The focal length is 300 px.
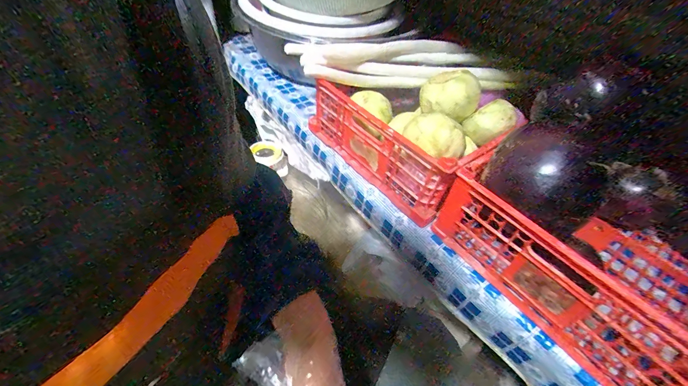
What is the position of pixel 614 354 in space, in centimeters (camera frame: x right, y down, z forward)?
(32.2, 19.3, 35.7)

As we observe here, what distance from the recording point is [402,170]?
1.705ft

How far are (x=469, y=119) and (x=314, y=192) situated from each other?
1.933 ft

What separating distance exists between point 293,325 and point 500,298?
1.062ft

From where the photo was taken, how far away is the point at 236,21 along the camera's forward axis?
0.827 meters

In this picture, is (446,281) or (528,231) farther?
(446,281)

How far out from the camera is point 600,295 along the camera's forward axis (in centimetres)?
34.4

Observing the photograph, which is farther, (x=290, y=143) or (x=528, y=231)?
(x=290, y=143)

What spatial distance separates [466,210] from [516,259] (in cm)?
9.5

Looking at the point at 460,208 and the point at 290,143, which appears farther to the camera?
the point at 290,143

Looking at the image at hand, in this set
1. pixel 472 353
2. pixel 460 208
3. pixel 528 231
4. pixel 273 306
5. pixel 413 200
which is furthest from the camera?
pixel 472 353

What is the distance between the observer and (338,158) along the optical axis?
650 millimetres

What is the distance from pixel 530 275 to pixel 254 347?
369mm

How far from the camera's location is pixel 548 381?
421mm

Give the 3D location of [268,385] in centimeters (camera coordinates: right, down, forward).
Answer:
(-6.8, 17.1, 26.7)

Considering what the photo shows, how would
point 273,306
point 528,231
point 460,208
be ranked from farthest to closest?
point 460,208 > point 528,231 > point 273,306

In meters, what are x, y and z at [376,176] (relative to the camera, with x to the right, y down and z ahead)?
(0.063, -0.033, 0.591)

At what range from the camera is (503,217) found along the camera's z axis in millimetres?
404

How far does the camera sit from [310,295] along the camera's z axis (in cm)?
31.8

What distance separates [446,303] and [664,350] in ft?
0.882

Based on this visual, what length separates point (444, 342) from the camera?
77.4cm

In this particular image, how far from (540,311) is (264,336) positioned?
378mm

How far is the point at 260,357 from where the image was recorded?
275mm
